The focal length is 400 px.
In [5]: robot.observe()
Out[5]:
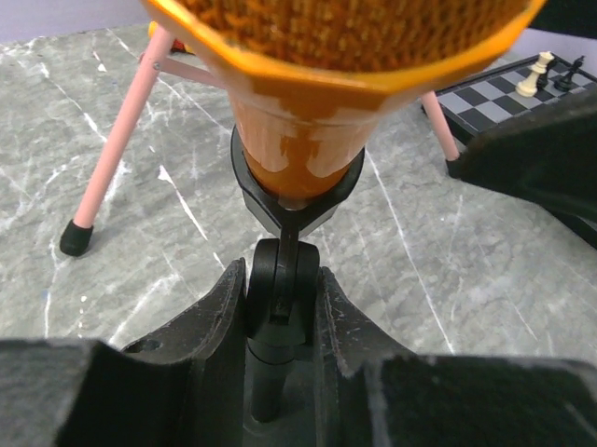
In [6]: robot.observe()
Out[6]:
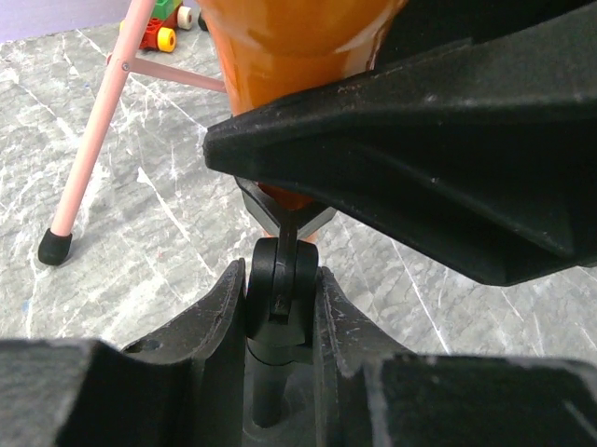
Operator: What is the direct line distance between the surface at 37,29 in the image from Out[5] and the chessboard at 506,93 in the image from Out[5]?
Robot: 595 millimetres.
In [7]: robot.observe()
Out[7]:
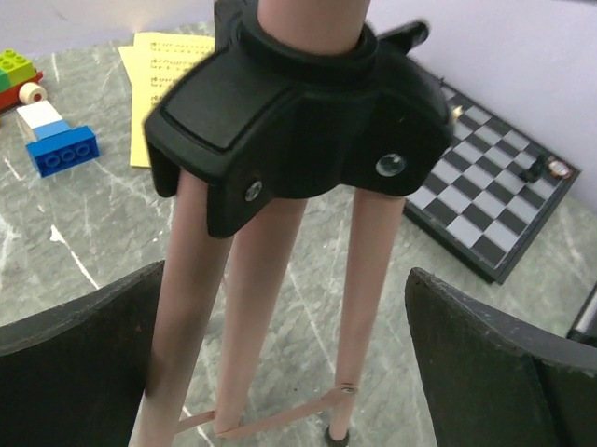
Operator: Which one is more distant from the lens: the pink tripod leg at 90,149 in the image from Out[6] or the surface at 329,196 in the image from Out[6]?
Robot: The pink tripod leg at 90,149 in the image from Out[6].
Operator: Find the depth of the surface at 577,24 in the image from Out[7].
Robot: 535 millimetres.
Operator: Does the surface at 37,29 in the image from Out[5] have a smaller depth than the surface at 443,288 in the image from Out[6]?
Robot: No.
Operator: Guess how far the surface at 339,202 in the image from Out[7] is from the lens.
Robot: 494 millimetres.
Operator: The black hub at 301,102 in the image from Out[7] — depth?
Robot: 67 millimetres.
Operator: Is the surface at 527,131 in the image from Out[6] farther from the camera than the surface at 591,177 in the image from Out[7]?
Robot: No.
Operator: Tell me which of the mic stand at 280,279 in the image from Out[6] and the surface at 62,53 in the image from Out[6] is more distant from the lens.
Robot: The surface at 62,53 in the image from Out[6].
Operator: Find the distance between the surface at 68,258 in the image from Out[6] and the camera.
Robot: 313 millimetres.
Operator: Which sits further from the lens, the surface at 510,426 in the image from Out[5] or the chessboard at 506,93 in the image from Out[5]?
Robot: The chessboard at 506,93 in the image from Out[5].
